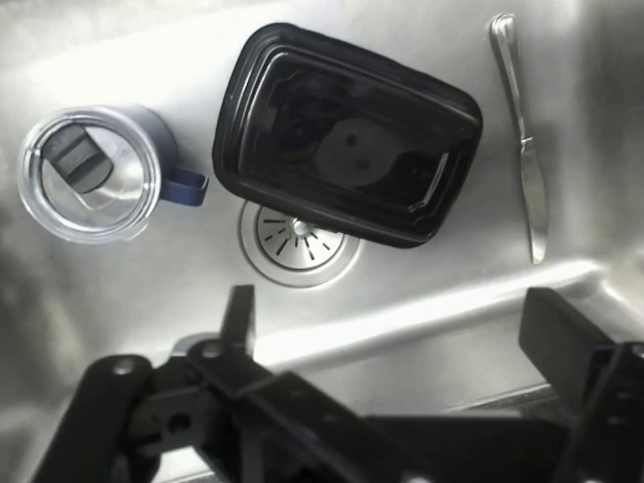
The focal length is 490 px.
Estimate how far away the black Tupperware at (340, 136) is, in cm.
39.1
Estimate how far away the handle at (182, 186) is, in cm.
33.8
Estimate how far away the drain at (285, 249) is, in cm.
47.2
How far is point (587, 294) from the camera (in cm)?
45.8
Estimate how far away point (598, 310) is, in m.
0.444
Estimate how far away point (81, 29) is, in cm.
38.6
